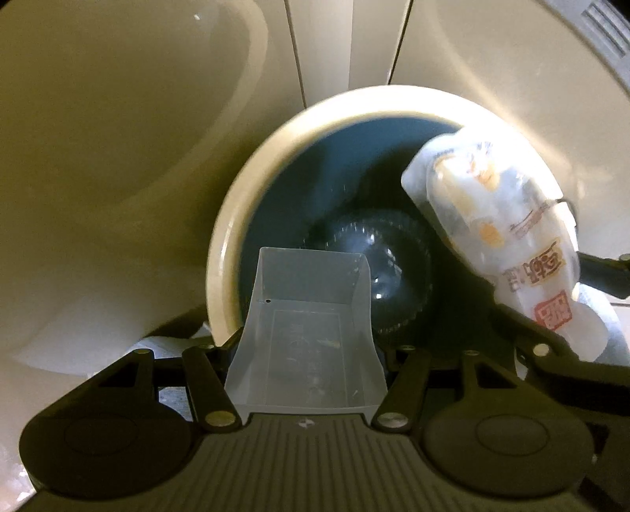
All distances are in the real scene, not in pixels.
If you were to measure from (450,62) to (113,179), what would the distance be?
247 millimetres

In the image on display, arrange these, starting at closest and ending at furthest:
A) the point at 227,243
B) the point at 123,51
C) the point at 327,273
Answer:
the point at 123,51, the point at 327,273, the point at 227,243

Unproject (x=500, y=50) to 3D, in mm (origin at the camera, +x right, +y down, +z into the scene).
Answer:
(134, -150, 131)

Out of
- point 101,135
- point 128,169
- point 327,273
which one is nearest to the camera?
point 101,135

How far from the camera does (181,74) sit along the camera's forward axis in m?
0.114

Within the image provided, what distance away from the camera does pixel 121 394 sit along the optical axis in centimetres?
6.1

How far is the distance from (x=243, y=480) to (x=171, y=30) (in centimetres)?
15.6

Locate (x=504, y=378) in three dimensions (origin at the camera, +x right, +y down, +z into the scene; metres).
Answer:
(0.061, 0.035, 0.072)

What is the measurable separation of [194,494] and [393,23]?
11.24 inches

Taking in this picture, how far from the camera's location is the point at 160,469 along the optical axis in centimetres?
4.0

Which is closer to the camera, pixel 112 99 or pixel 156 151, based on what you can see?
pixel 112 99

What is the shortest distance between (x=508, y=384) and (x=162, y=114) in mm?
185

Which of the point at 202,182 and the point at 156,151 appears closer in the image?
the point at 156,151

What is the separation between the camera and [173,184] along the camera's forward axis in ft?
0.556

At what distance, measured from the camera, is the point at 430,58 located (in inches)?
7.15

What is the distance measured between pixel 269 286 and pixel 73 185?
0.119 meters

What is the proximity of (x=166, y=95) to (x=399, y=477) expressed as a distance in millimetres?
167

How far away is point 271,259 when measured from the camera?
164mm

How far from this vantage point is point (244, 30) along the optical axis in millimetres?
124

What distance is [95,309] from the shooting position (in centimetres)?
16.2

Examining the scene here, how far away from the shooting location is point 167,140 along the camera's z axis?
0.456ft

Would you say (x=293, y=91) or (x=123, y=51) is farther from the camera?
(x=293, y=91)

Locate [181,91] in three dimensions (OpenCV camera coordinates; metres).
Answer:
(-0.066, -0.089, 0.122)
